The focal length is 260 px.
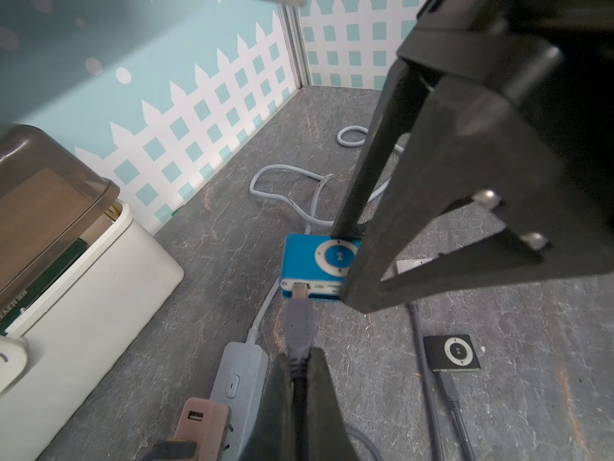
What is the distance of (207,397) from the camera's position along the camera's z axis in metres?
0.278

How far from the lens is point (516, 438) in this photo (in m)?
0.215

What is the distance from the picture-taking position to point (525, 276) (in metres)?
0.081

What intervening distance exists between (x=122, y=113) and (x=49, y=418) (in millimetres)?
382

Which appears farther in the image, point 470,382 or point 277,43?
point 277,43

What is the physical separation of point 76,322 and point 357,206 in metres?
0.308

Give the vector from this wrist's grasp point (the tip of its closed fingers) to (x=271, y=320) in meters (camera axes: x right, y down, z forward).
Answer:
(-0.040, 0.054, 0.215)

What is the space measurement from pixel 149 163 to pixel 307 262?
1.501 feet

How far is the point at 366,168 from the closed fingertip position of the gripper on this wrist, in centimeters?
7.8

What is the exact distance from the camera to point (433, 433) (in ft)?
0.742

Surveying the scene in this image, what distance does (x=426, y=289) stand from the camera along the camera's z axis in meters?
0.097

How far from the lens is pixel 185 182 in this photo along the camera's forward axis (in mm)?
518

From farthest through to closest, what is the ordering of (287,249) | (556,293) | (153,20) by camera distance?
(153,20), (556,293), (287,249)

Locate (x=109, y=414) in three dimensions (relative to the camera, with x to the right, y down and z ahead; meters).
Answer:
(-0.224, 0.194, 0.288)

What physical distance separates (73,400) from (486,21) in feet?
1.434

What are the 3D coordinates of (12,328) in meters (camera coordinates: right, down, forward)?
(-0.250, 0.078, 0.211)

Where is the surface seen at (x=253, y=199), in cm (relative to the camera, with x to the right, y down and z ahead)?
(-9.5, -5.2, 44.8)

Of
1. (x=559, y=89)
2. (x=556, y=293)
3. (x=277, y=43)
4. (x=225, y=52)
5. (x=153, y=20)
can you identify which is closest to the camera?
(x=559, y=89)

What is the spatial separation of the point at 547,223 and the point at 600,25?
0.124ft

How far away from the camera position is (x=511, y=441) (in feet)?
0.703

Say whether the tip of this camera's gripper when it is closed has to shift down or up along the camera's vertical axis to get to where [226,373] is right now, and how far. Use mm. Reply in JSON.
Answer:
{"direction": "down", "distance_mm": 87}

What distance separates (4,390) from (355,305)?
0.325 m

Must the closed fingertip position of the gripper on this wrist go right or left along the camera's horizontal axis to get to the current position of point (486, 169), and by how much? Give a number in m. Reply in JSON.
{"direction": "right", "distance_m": 0.042}

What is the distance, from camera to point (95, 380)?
0.299 meters

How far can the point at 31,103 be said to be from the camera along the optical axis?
12.25 inches

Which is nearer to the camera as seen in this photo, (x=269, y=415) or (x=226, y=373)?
(x=269, y=415)

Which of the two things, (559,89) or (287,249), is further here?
(287,249)
